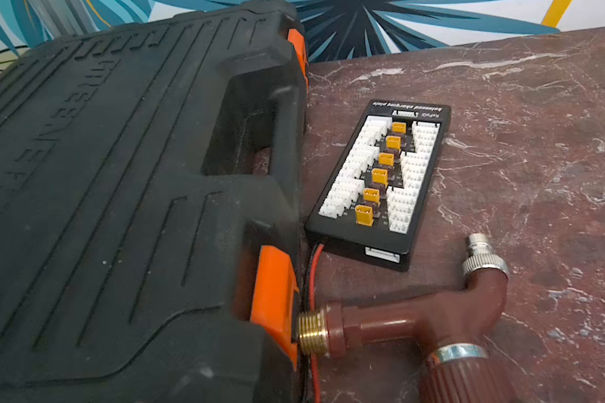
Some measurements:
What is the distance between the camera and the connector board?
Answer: Depth: 22.7 cm.
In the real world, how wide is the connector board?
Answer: Something like 6.4 cm.
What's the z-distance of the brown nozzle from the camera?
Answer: Depth: 16.7 cm.
